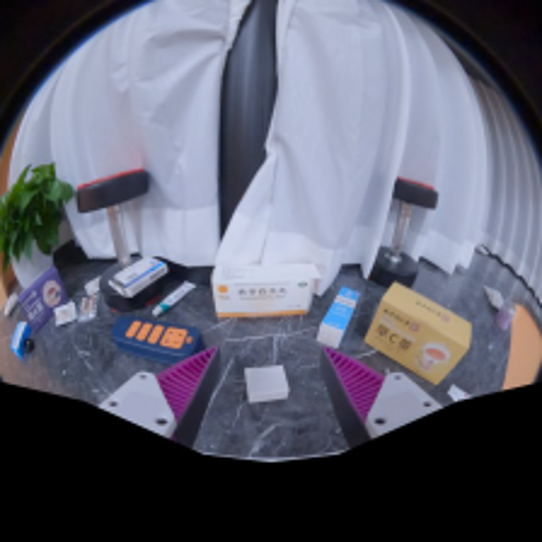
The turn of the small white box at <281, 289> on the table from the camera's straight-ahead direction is 81 degrees.
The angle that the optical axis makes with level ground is 31 degrees.
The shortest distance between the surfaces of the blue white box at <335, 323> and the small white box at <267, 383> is 9.4 centimeters.
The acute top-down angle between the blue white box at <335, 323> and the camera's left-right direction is 57 degrees.
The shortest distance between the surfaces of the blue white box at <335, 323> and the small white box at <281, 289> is 3.8 centimeters.
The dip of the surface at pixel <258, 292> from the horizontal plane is 87 degrees.
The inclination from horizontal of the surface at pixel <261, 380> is 1 degree.
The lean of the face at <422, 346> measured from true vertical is 0 degrees.
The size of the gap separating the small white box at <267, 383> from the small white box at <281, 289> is 12.6 centimeters.
